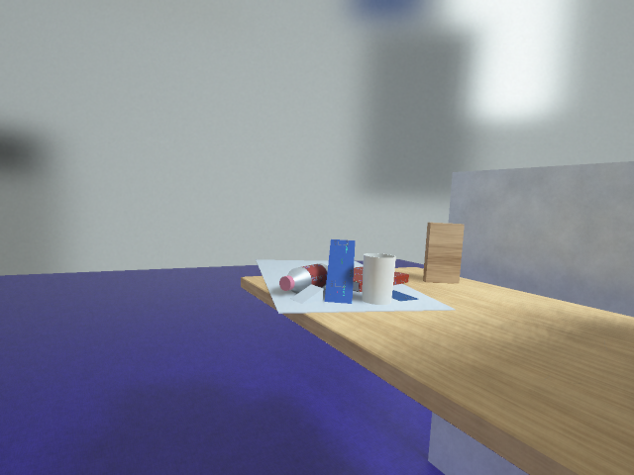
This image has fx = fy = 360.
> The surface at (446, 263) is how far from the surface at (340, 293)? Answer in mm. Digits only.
396
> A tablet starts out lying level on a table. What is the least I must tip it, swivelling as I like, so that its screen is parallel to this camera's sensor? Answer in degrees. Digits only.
85
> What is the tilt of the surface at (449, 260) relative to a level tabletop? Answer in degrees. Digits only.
90
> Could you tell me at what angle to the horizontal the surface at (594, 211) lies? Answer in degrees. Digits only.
90
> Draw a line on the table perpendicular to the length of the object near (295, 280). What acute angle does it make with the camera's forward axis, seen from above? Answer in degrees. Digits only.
56
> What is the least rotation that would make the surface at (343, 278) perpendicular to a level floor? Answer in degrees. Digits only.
42
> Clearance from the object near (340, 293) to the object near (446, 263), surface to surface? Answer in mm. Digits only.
269
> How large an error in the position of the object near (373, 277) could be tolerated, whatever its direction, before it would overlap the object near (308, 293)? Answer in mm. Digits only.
83
